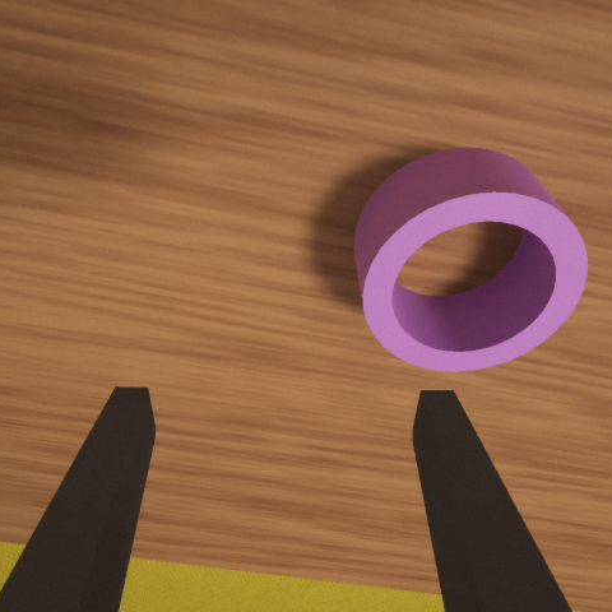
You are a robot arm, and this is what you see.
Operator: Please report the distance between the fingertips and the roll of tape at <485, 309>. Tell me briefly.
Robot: Estimated at 21.1 centimetres.
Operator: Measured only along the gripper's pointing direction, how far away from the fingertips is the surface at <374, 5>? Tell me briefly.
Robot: Around 17.7 centimetres forward.
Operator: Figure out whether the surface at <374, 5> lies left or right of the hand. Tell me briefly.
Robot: Right, I think.
